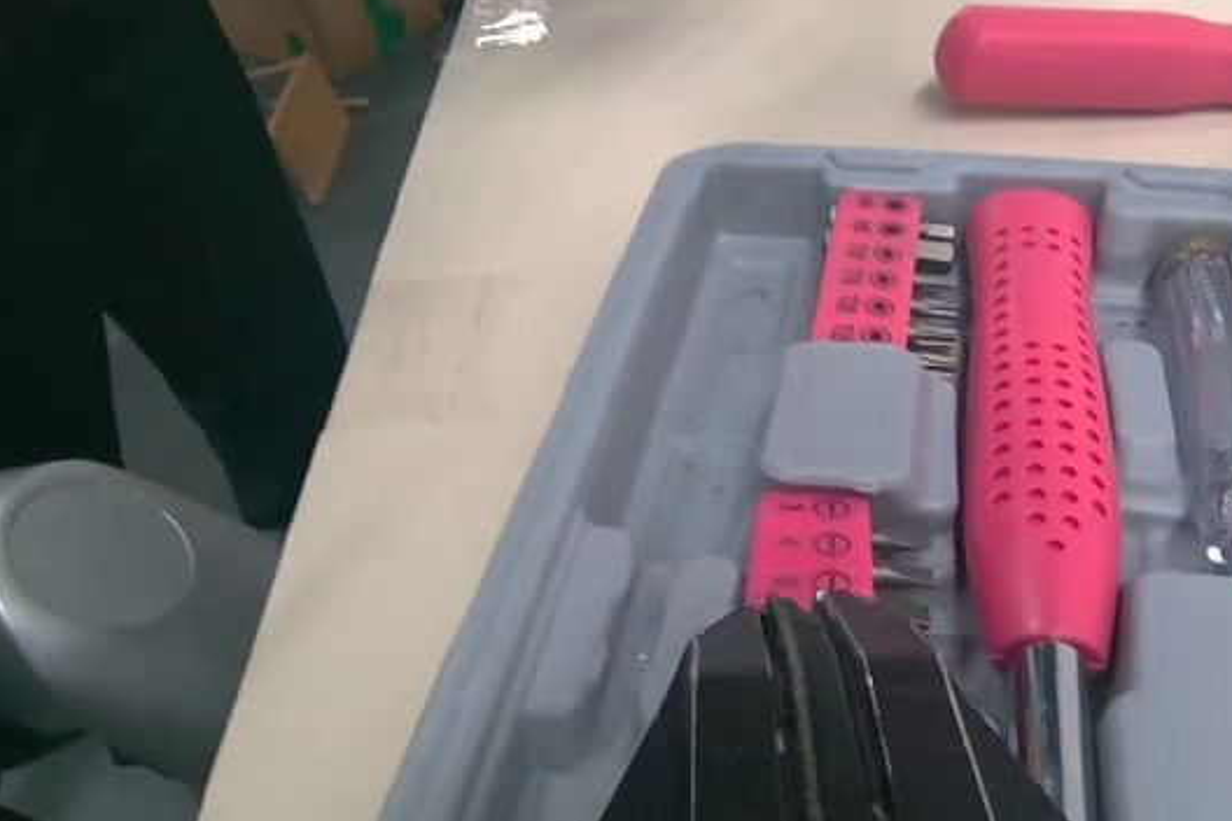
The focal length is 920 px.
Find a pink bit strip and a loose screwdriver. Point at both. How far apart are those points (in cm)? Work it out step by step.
Pink bit strip: pixel (813, 537), depth ≈ 12.7 cm
Loose screwdriver: pixel (1114, 59), depth ≈ 23.0 cm
Gap in the image plane ≈ 14.8 cm
Depth gap = 23.0 - 12.7 = 10.3 cm
Distance = √(gap in the image plane² + depth gap²) = √(14.8² + 10.3²) = 18.0 cm
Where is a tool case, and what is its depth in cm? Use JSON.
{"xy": [661, 407], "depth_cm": 16.8}
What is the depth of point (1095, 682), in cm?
11.8
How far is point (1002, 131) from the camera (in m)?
0.234
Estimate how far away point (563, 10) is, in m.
0.301
